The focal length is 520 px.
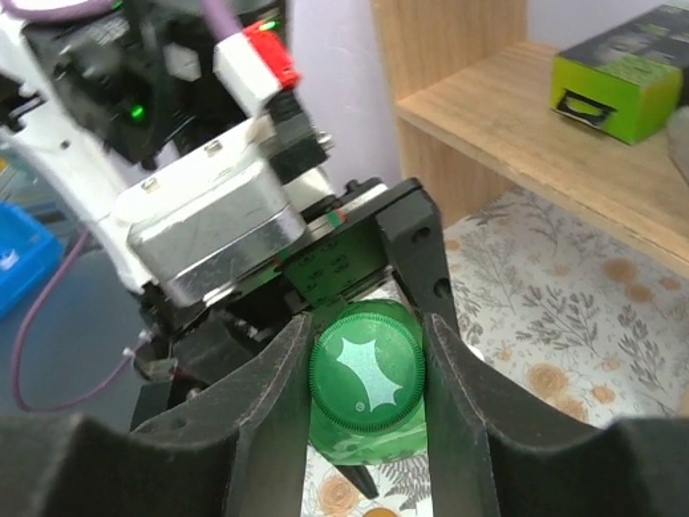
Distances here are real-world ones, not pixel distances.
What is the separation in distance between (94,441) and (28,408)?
2.440 feet

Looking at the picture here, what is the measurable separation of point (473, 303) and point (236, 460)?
58.3 centimetres

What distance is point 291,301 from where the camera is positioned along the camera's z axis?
22.4 cm

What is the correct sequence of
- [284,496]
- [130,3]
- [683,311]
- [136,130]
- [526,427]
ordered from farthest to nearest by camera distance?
[683,311] > [136,130] > [130,3] > [284,496] > [526,427]

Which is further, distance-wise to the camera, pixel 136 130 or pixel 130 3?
pixel 136 130

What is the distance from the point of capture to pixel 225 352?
0.611 feet

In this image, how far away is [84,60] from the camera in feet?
0.828

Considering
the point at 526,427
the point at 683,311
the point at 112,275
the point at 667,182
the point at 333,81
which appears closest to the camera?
the point at 526,427

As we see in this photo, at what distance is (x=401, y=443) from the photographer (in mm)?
167

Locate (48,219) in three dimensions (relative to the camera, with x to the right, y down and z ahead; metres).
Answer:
(-0.546, -0.071, 0.989)

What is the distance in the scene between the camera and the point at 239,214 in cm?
13.5

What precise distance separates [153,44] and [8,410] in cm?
64.9

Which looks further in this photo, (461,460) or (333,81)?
(333,81)

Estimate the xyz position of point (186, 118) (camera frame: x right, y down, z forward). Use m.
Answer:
(-0.067, -0.060, 0.227)

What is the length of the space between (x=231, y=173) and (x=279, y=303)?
95mm

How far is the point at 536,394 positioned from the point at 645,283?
19.8 cm

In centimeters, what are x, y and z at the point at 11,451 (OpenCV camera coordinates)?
(-2.1, 1.2, 3.4)

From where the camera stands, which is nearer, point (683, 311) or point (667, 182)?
point (667, 182)

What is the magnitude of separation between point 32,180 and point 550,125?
1.027 metres

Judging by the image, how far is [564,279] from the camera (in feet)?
2.010

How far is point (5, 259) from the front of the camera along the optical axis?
35.75 inches

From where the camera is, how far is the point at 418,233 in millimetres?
193

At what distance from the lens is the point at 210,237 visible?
13.5 cm
